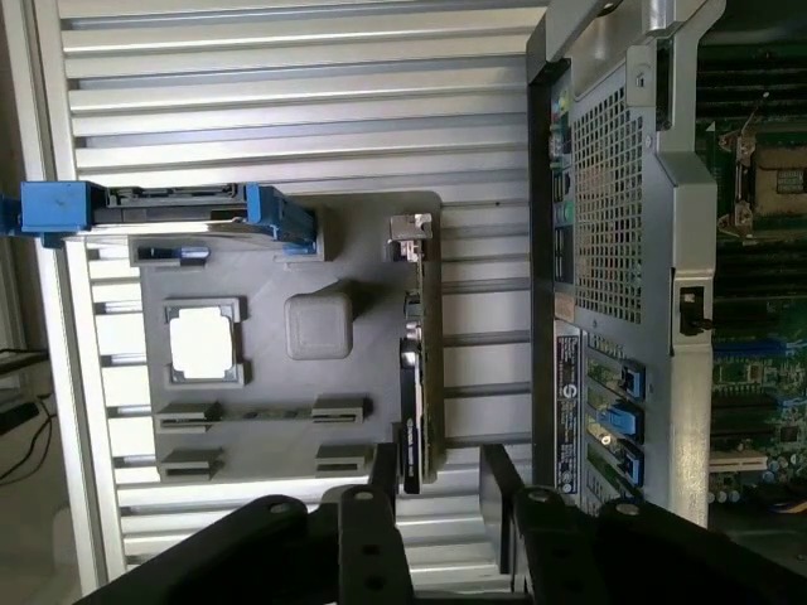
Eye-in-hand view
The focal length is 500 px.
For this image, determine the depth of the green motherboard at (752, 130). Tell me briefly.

About 33.3 centimeters from the camera.

